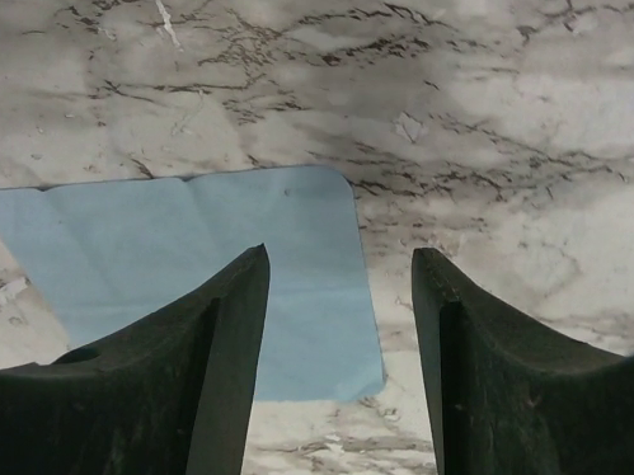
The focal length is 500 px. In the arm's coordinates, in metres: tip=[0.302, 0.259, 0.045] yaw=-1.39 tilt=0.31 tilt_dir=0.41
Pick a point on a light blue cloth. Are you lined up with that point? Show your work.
Light blue cloth: at (112, 249)
Where the gripper would land: (346, 200)
Gap right in the picture ≈ -0.091 m
Gap up in the picture ≈ -0.026 m
Picture right, in the arm's axes = (cos(yaw), sin(yaw)) = (cos(-1.39), sin(-1.39)) = (0.180, -0.984)
Picture up, in the arm's axes = (-sin(yaw), cos(yaw)) = (0.984, 0.180)
Move = gap right * picture right + gap up * picture up = -0.091 * (0.180, -0.984) + (-0.026) * (0.984, 0.180) = (-0.042, 0.085) m
Goal = tip + move = (0.302, 0.259) + (-0.042, 0.085) = (0.260, 0.344) m
Length of the move = sqrt((-0.042)^2 + 0.085^2) = 0.095 m
Lined up (within 0.02 m)? 0.095 >= 0.02, so no
